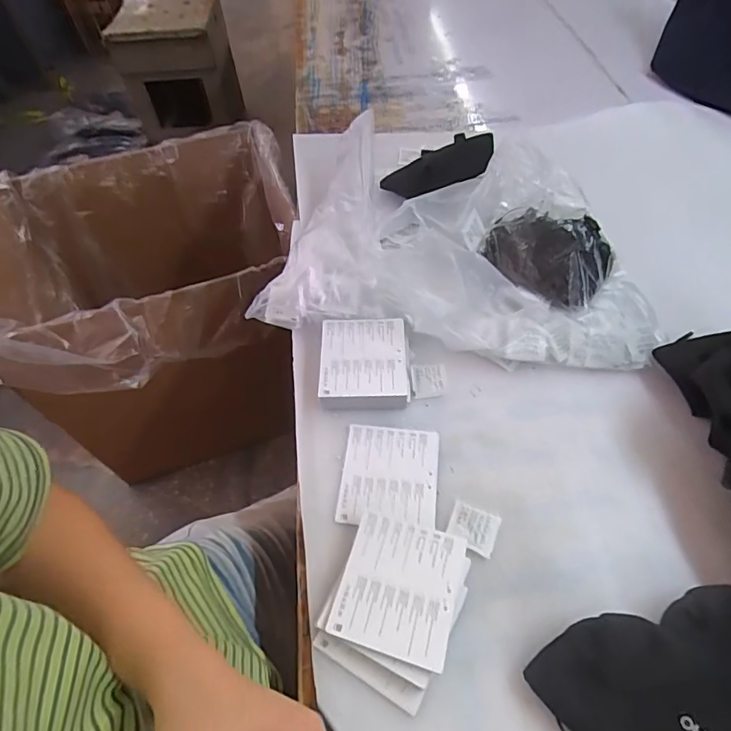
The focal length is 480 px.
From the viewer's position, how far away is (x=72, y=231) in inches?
46.16

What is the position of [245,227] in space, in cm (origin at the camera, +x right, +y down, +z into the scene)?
(-31.8, -36.6, 126.9)

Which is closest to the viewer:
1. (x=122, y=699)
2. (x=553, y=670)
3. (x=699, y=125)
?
(x=122, y=699)

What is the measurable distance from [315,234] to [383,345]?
0.569 ft

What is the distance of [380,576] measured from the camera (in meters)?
0.385

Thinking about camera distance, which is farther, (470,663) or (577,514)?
(577,514)

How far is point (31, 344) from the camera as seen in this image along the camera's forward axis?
0.769 metres

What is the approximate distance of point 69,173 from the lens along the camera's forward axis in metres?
1.089

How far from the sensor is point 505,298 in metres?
0.523

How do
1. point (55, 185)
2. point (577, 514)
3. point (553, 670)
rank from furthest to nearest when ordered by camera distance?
point (55, 185), point (577, 514), point (553, 670)

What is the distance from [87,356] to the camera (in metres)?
0.783

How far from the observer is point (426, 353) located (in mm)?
537

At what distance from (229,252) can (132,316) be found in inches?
20.98

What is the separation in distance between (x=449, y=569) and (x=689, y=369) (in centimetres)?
29.6

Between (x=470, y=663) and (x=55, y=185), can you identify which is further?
(x=55, y=185)

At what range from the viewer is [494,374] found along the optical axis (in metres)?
0.521

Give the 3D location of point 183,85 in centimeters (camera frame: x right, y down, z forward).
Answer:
(-79.5, -122.5, 210.0)

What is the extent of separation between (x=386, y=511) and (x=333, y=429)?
10.7 cm

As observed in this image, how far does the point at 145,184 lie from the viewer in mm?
1179

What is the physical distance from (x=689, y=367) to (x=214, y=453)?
1124 millimetres

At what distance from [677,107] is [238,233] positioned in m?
0.981

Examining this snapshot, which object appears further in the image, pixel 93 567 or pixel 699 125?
pixel 699 125

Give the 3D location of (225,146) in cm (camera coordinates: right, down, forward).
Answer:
(-33.1, -51.8, 113.4)
